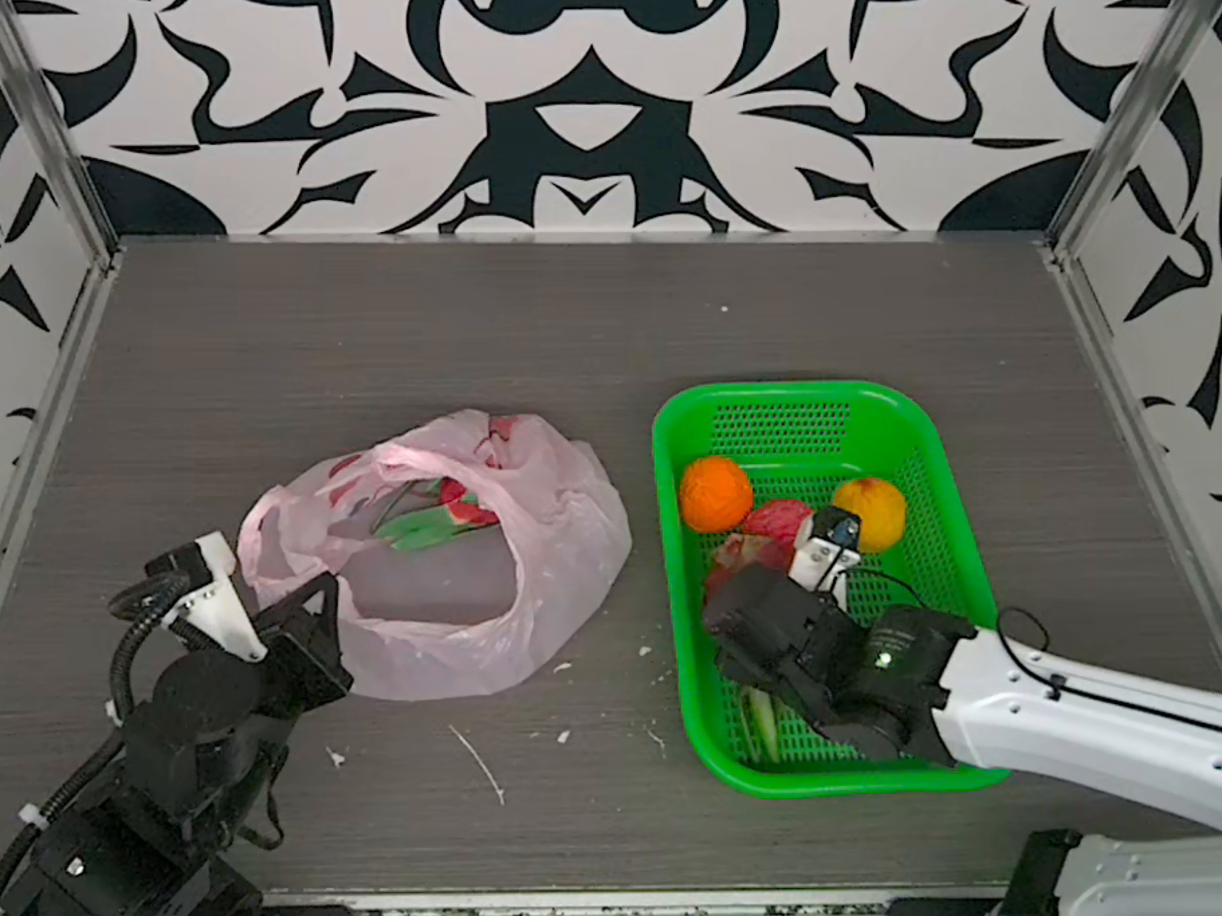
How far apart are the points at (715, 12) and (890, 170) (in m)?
0.320
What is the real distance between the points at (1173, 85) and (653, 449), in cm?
70.1
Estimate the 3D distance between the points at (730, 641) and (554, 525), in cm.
21.7
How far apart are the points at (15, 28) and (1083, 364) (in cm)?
120.8
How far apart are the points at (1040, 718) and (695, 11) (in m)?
0.765
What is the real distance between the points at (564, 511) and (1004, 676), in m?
0.393
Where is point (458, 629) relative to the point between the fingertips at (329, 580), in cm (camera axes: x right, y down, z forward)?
9.8, 3.6, -0.7
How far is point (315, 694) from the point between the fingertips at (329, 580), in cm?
10.5
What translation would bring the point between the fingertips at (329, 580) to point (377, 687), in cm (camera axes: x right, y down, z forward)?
2.6, 10.4, 6.7
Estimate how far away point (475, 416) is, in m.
0.940
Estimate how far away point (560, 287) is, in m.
1.242
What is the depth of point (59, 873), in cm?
55.0
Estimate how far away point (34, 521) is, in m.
1.035
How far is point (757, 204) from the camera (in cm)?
126.2
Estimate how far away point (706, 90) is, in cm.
113.9
